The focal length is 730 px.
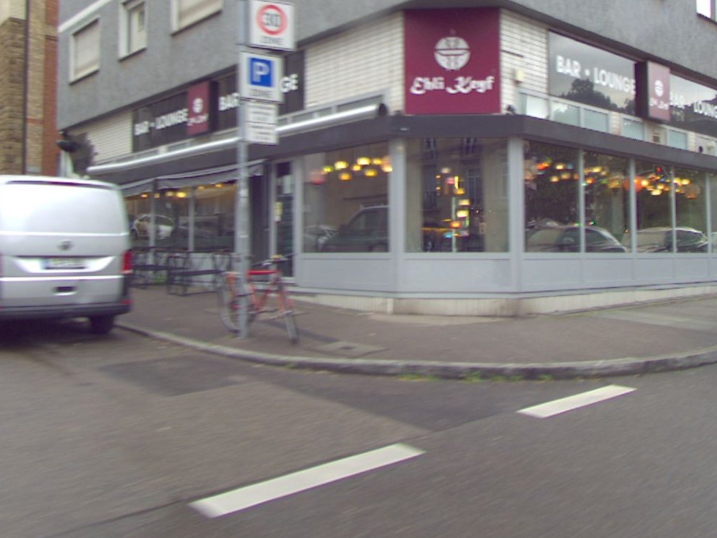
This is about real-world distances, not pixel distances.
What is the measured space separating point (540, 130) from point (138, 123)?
10460mm

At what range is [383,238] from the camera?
1067cm

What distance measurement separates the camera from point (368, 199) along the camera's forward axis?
12790 millimetres

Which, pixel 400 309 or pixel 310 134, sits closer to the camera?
pixel 400 309

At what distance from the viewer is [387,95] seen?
1073cm

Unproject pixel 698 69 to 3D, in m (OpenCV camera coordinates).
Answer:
(6.77, -3.83, 14.41)

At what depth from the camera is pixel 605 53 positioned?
12328mm

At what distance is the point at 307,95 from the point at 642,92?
5.96m

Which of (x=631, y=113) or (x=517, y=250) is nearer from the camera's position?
(x=517, y=250)

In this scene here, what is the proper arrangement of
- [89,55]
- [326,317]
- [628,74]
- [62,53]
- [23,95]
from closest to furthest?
1. [326,317]
2. [628,74]
3. [89,55]
4. [62,53]
5. [23,95]

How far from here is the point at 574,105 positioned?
1165 cm

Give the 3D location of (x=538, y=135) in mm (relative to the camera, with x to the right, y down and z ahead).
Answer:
(2608, -1863, 10462)

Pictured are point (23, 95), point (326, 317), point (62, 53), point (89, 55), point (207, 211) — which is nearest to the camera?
point (326, 317)

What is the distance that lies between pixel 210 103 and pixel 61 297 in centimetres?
703

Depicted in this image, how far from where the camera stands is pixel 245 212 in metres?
13.3

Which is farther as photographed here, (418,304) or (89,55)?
(89,55)

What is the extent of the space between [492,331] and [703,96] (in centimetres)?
907

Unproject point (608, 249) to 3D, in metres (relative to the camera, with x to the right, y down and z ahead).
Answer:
(4.20, -0.34, 12.36)

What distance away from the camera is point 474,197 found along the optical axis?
33.5 feet

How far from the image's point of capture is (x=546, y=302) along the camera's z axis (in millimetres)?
10642

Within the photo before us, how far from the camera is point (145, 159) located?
15.8 meters

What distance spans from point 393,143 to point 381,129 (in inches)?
11.2

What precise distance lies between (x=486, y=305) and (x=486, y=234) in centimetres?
95
